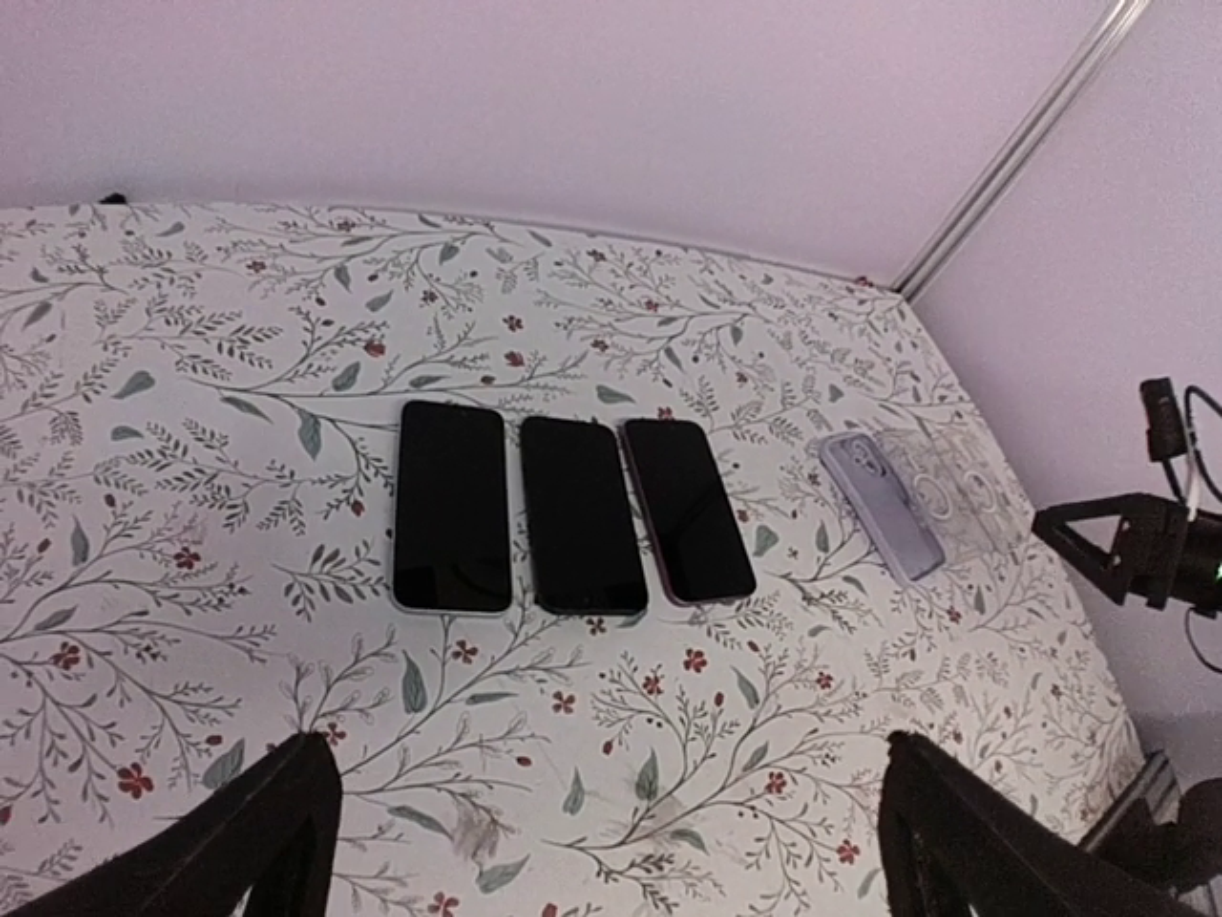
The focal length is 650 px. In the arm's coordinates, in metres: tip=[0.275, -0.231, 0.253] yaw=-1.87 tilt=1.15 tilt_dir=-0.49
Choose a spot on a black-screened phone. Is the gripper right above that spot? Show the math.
Black-screened phone: pixel (451, 501)
Going straight down, the gripper lands at: (406, 840)
Error right in the image ≈ 0.000 m
Error up in the image ≈ 0.198 m
Image right, in the arm's axes = (cos(yaw), sin(yaw)) = (cos(-1.87), sin(-1.87)) = (-0.295, -0.956)
Image up, in the arm's axes = (-sin(yaw), cos(yaw)) = (0.956, -0.295)
Move = error right × image right + error up × image up = 0.000 × (-0.295, -0.956) + 0.198 × (0.956, -0.295) = (0.189, -0.058) m
Target = tip + move = (0.275, -0.231) + (0.189, -0.058) = (0.464, -0.289) m
Distance to move = √(0.189² + (-0.058)²) = 0.198 m
Lined up (within 0.02 m)? 0.198 ≥ 0.02, so no
